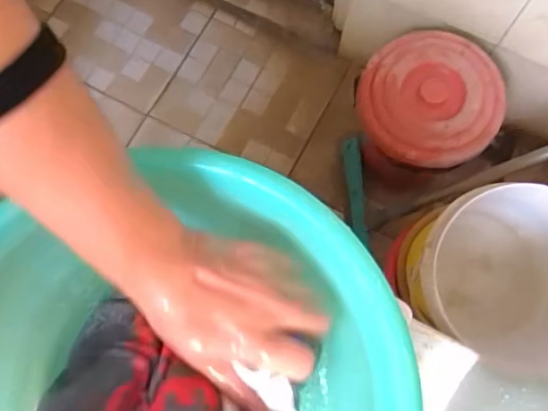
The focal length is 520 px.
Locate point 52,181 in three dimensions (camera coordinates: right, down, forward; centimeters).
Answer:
(-12.7, -1.4, 29.6)

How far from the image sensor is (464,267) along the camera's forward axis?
29.97 inches

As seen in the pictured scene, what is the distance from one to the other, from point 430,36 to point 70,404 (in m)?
0.691

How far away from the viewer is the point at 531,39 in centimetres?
78.2

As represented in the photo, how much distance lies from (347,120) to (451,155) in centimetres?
30.7

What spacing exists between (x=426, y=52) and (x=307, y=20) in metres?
0.370

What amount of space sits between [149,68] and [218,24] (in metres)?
0.170

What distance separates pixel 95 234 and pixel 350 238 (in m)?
0.173

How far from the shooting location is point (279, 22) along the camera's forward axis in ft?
3.503

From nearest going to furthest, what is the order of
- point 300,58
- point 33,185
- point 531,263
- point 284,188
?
point 33,185 < point 284,188 < point 531,263 < point 300,58

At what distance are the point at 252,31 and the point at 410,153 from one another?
0.493m

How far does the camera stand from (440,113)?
75.5 centimetres

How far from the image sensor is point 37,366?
0.429 metres

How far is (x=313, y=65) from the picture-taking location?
102.0cm

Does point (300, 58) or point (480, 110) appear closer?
point (480, 110)

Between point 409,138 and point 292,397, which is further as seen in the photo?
point 409,138

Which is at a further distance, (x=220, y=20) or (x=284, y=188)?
(x=220, y=20)

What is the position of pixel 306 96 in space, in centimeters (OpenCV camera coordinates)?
(6.1, -20.7, 99.2)

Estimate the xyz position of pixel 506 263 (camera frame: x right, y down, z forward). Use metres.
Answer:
(0.319, 0.079, 0.720)

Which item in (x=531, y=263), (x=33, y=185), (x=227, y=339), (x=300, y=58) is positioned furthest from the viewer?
(x=300, y=58)

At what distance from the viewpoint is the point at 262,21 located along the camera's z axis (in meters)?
1.069

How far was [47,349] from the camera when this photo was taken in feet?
1.434

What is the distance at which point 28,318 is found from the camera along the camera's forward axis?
0.424 meters
